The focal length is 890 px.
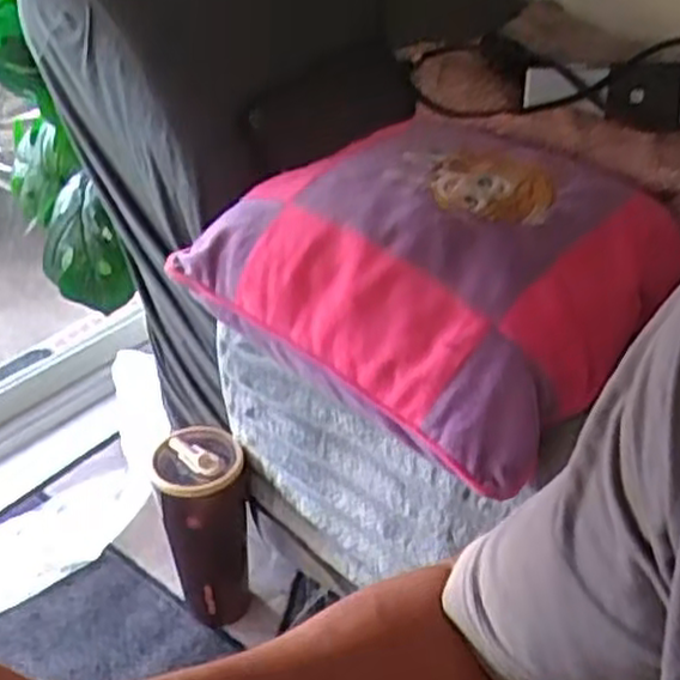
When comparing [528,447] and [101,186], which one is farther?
[101,186]

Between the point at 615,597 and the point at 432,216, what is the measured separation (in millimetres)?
363

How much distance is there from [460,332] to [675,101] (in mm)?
307

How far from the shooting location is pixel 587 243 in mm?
633

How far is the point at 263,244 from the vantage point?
679mm

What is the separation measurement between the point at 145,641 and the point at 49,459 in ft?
1.122

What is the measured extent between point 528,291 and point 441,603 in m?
0.259

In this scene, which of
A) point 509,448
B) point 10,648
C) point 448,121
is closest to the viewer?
point 509,448

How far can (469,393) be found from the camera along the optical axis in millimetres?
591

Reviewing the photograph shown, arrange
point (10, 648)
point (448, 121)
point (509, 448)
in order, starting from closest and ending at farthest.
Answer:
point (509, 448), point (448, 121), point (10, 648)

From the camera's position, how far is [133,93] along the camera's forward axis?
2.380 feet

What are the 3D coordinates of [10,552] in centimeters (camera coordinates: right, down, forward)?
(-37.5, 24.2, 99.4)

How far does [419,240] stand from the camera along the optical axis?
2.062 feet

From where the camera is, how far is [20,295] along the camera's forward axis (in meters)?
1.803

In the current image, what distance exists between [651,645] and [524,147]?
19.07 inches

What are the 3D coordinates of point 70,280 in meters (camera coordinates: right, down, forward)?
(-0.265, -0.058, 0.870)

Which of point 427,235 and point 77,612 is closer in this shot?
point 427,235

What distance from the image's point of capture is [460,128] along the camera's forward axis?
2.498 feet

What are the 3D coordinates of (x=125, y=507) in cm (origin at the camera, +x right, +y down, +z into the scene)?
(-26.0, 20.2, 106.6)

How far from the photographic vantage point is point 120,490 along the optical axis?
3.525 ft

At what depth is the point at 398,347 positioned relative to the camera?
620mm

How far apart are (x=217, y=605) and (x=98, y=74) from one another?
53.9 cm

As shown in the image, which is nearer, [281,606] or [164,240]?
[164,240]
